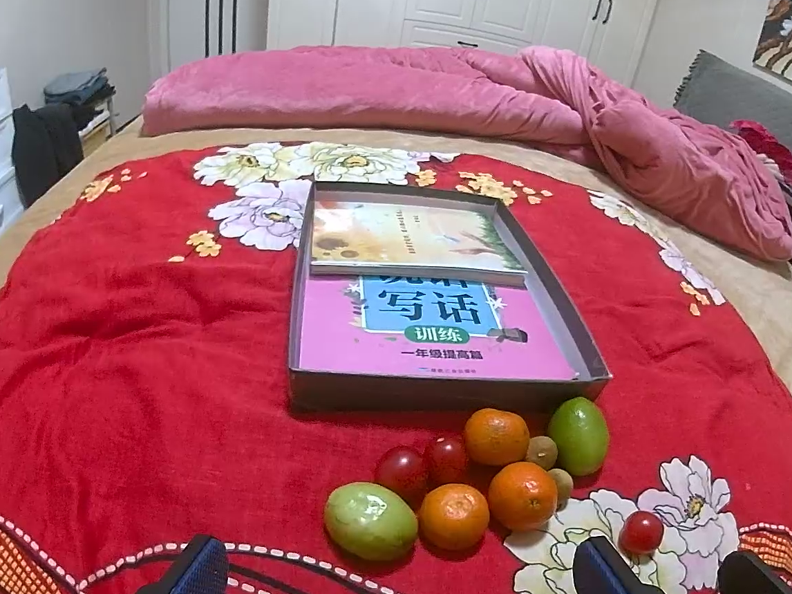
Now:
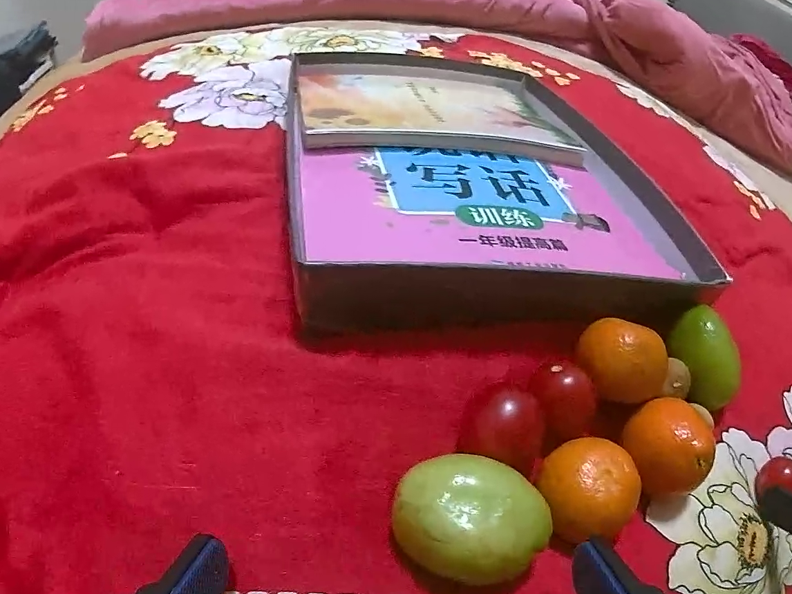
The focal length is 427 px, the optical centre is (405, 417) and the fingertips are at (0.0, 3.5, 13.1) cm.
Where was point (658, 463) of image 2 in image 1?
[505, 505]
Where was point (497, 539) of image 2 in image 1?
[377, 530]
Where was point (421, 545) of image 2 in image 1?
[335, 528]
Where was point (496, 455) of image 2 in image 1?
[390, 487]
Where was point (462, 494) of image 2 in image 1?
[360, 502]
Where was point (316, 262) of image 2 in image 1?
[299, 369]
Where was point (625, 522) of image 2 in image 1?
[478, 540]
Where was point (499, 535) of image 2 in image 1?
[378, 528]
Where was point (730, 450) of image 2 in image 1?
[596, 505]
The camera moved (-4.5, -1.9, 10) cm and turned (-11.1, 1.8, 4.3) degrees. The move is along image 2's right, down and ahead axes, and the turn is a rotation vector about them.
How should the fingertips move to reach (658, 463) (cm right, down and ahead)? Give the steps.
In image 1: (505, 505)
Lens distortion: too large to triangulate
Estimated depth ≈ 14.0 cm
Right of the camera ≈ 9.6 cm
Down from the camera ≈ 1.7 cm
From the fingertips = (right, down, depth) - fingertips = (9.6, 1.7, 14.0) - (0.0, 3.5, 13.1) = (9.6, -1.8, 0.9) cm
Between the fingers? no
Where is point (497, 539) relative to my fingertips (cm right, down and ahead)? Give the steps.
In image 1: (377, 530)
Lens distortion: small
Corrected for the turn = (377, 530) rotated by (11.1, -1.8, -4.3) degrees = (370, 447)
Parallax in x = 370 - 497 = -127 px
Pixels from centre = 370 - 405 = -35 px
Depth = (focal length * move right - pixels from centre * move ahead) / parallax = (427 * (-4.5) - (-35) * 10) / (-127) = (-1921.5 - (-350)) / (-127) = -1571.5 / (-127) = 12.4 cm
Right of the camera ≈ 2.8 cm
Down from the camera ≈ 3.7 cm
From the fingertips = (right, down, depth) - fingertips = (2.8, 3.7, 12.4) - (0.0, 3.5, 13.1) = (2.8, 0.2, -0.7) cm
Between the fingers? maybe
